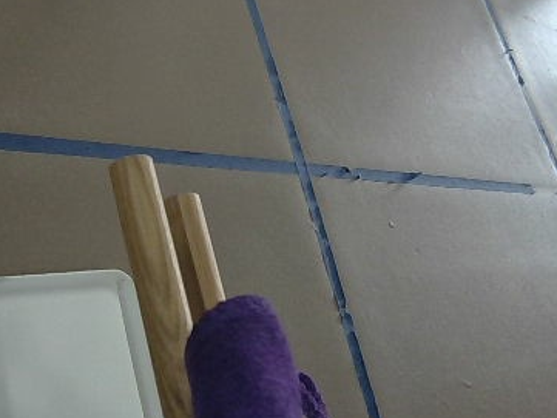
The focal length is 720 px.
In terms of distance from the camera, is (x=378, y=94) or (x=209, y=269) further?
(x=378, y=94)

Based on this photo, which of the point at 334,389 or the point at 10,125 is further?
the point at 334,389

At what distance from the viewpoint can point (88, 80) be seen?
0.412 m

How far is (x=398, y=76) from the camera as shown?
0.653m

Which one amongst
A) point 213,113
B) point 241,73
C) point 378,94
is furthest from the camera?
point 378,94

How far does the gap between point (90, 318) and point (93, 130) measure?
0.367 ft

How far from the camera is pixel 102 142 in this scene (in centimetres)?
40.1

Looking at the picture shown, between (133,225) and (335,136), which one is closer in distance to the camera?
(133,225)

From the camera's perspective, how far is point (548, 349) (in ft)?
2.061

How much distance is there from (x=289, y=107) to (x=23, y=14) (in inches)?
8.02

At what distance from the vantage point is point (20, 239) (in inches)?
13.52

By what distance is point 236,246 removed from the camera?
1.439 feet

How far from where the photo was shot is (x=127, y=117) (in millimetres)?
421

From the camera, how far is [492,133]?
0.727m

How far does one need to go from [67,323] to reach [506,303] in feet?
1.309

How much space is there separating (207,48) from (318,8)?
155 millimetres

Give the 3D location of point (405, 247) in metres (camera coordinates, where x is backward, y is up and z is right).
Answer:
(-0.553, -0.029, 0.095)

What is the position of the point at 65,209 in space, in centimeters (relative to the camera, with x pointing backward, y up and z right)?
(-36.7, 0.0, -11.1)

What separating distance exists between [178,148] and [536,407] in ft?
1.159

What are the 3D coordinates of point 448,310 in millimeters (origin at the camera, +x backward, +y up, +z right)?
(-555, -77, 127)

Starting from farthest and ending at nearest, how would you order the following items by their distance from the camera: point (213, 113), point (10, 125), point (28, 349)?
point (213, 113) → point (10, 125) → point (28, 349)

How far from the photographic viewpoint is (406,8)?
0.720 metres

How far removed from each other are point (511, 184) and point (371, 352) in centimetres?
30.6
